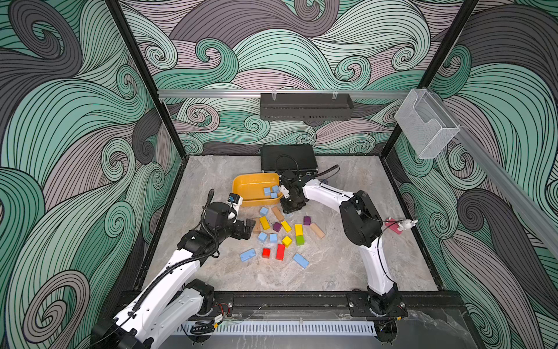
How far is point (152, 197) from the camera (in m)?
0.978
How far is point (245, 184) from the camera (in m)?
1.090
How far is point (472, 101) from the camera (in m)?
0.724
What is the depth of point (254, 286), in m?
0.792
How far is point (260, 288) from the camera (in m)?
0.787
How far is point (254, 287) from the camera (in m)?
0.791
